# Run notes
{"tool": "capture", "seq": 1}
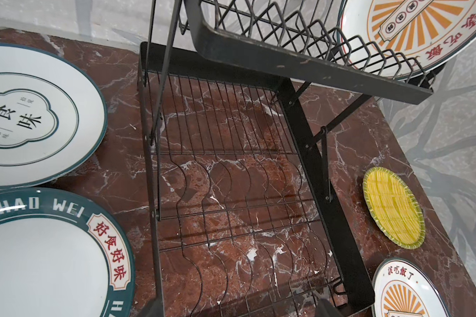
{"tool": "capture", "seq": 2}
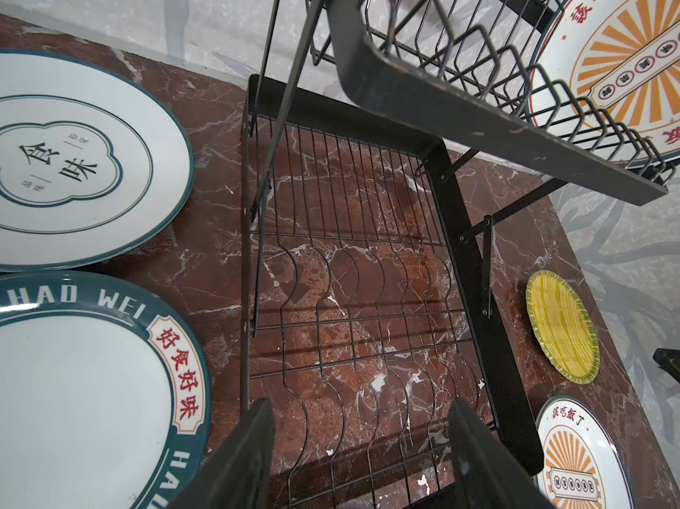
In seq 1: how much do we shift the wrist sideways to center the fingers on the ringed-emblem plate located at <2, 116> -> Roughly 296mm to the left for the ringed-emblem plate located at <2, 116>.
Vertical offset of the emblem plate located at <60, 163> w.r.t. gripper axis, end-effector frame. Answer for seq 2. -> I'd say 42mm up.
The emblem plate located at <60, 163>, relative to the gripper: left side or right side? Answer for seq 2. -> Going by the photo, left.
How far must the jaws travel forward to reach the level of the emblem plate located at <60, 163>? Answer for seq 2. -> Approximately 192mm.
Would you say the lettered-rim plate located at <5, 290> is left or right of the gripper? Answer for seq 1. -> Looks like left.
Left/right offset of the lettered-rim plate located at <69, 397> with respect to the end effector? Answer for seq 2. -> 203mm to the left, approximately.
